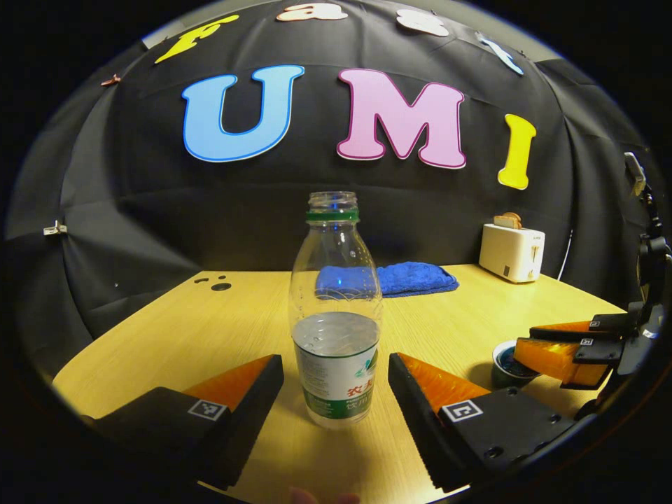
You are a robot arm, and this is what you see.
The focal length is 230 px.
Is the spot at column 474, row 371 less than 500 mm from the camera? Yes
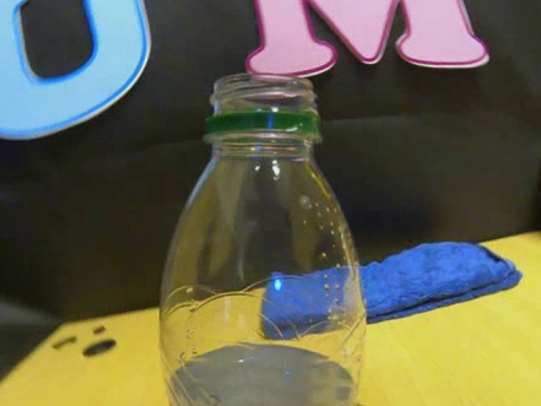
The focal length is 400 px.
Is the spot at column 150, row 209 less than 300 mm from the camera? No
